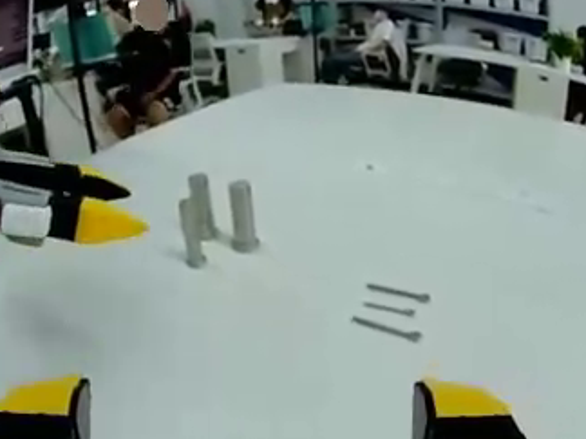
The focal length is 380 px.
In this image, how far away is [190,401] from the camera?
0.210 metres

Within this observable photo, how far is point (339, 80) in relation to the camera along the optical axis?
4.237 meters

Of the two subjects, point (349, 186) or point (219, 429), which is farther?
point (349, 186)

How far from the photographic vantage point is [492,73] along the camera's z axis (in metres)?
3.444

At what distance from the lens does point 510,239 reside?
0.360 metres

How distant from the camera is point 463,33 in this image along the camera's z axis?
4.224 metres

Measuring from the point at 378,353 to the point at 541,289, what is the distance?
6.83 inches

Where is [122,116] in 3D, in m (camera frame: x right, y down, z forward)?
(-1.023, -0.635, 2.108)

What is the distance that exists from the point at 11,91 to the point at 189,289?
1.814 ft

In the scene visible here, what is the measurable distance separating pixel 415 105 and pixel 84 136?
186.7 cm

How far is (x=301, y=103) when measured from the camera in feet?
2.923

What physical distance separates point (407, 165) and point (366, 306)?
12.01 inches

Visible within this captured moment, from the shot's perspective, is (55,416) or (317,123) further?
(317,123)

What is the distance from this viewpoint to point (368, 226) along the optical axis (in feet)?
1.283

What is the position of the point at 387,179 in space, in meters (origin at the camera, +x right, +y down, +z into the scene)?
(0.125, -0.051, 0.491)

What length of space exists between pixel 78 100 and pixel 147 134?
5.080ft

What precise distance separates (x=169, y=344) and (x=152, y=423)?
68mm

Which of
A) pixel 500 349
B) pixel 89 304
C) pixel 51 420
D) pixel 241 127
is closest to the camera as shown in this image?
pixel 51 420

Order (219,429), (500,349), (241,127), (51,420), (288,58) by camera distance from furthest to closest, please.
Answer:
(288,58) > (241,127) > (500,349) > (219,429) > (51,420)

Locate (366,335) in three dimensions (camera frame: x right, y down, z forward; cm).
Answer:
(5.3, 8.1, 26.0)

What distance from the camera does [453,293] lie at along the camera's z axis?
0.967 feet

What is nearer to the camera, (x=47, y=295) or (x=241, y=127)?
(x=47, y=295)

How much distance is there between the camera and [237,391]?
22.0cm
